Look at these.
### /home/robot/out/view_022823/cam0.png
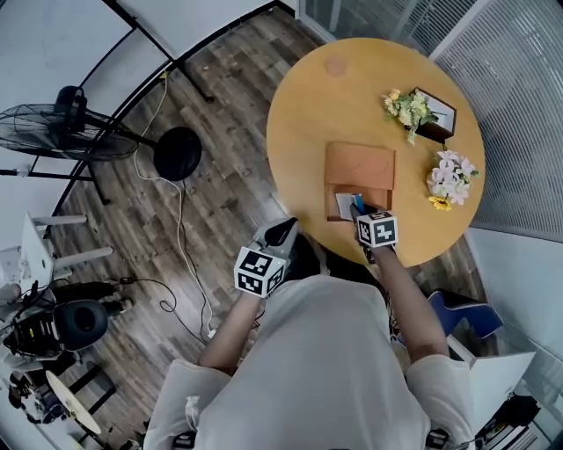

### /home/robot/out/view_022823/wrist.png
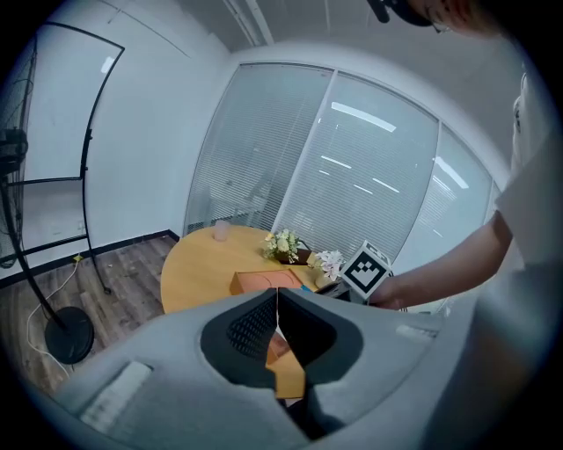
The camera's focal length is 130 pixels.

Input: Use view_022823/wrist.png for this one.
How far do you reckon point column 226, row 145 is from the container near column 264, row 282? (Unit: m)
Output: 1.398 meters.
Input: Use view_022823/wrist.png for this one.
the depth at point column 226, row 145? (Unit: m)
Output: 1.223 meters.
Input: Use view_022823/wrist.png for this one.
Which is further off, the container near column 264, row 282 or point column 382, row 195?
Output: Point column 382, row 195.
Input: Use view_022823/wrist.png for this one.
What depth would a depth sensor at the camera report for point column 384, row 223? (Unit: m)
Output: 0.967 meters.
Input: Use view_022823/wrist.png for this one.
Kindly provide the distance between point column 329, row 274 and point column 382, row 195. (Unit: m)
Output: 0.858 meters.
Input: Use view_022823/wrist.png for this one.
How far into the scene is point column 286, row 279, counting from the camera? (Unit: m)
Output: 0.495 meters.
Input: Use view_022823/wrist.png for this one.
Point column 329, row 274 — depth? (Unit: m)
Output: 0.580 meters.
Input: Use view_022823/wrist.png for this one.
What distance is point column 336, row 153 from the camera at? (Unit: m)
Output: 0.980 meters.
